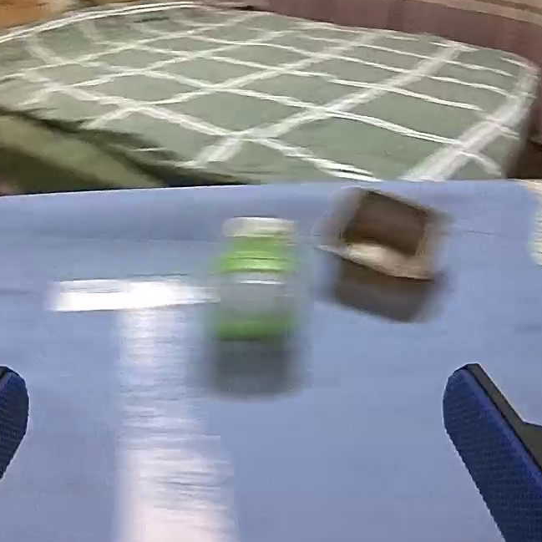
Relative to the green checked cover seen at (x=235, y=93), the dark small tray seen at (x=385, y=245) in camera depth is closer.
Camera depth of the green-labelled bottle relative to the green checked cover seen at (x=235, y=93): closer.
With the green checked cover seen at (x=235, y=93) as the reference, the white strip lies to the left in the picture.
